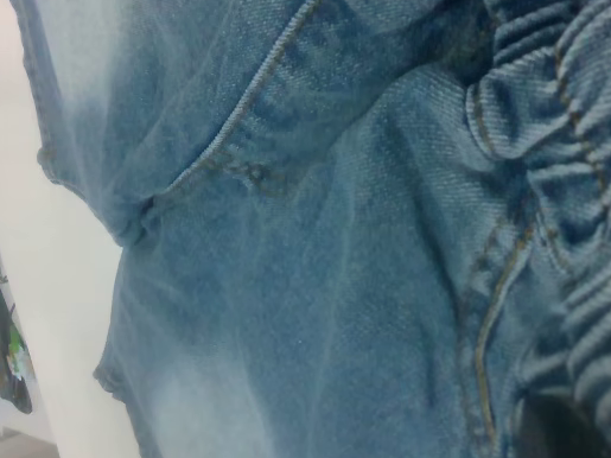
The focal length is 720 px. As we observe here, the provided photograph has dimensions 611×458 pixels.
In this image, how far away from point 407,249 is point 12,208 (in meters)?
0.674

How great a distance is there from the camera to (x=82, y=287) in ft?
1.952

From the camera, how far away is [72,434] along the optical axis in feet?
2.636

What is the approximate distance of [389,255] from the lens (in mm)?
190

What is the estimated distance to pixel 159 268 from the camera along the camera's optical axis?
330 millimetres

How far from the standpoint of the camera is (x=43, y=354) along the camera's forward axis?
82.8 centimetres

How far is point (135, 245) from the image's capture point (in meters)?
0.346

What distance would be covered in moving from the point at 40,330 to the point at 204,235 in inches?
22.90

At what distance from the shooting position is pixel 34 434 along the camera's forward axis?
6.611 ft

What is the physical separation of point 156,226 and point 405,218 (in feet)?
0.540

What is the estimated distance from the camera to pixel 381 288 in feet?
0.638

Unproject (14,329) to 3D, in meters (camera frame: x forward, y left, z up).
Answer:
(1.845, 0.735, -0.255)

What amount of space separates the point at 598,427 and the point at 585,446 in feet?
0.055

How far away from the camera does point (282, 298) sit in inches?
9.92

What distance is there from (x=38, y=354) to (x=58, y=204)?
0.333 metres

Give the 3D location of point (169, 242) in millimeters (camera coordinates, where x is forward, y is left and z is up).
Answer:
(314, 59, -6)

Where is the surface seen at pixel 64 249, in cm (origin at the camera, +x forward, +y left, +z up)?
(61.7, 20.4, -1.8)
